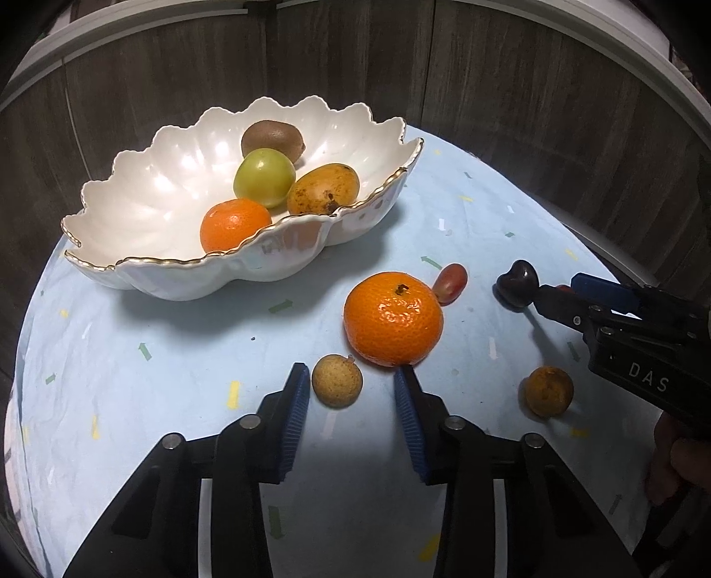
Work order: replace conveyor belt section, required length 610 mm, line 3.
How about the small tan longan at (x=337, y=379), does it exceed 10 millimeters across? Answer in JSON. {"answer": true}
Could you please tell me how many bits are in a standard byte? Eight bits
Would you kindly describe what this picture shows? A black gripper reaches over a pale blue table with several small fruits on it, beside a white scalloped bowl of fruit and another black gripper at the right.
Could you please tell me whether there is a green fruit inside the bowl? Yes, there is a green fruit in the bowl.
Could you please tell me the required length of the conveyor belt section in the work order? 610 mm
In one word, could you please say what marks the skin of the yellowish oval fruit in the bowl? Spots
